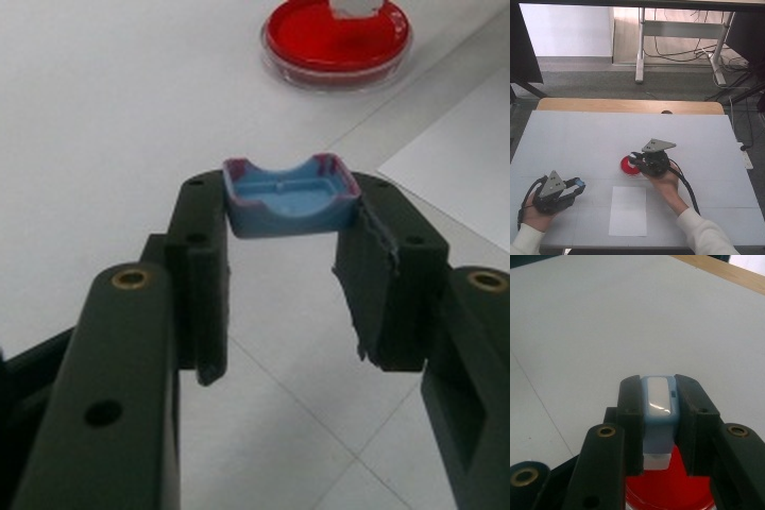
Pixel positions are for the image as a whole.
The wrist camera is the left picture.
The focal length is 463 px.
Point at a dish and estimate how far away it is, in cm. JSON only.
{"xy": [338, 37], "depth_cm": 24.3}
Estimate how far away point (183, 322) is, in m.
0.080
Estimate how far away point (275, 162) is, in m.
0.210
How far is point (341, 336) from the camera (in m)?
0.159
